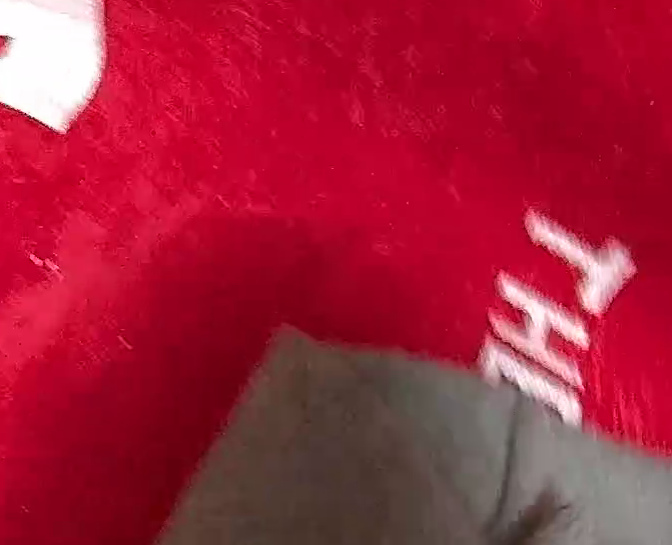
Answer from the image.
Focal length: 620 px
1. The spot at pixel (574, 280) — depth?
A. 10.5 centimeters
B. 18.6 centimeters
B. 18.6 centimeters
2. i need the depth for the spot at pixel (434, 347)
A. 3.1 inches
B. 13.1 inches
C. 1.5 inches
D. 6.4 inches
D. 6.4 inches
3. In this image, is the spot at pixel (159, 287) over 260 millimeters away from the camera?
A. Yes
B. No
B. No
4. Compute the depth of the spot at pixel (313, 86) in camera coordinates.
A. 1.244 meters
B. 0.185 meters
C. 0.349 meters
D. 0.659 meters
B. 0.185 meters
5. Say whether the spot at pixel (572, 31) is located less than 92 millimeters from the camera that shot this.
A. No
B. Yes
A. No
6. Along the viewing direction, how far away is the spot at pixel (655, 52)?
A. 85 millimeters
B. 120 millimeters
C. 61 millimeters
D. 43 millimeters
B. 120 millimeters
